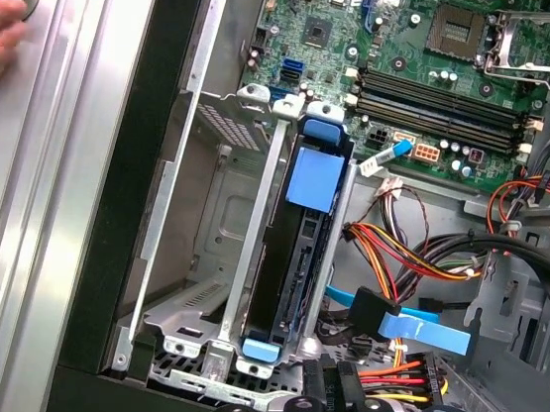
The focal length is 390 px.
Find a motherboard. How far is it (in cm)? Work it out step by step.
Pixel: (389, 51)
Endpoints: (258, 25), (547, 94)
Span in the image = √((547 - 258)² + (94 - 25)²) = 297 px
True span ≈ 24.4 cm
Depth = focal length × true span / span in the image = 390 × 24.4 / 297 = 32.0 cm
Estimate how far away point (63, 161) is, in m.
0.340
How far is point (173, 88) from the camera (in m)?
0.167
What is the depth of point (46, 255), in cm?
34.1
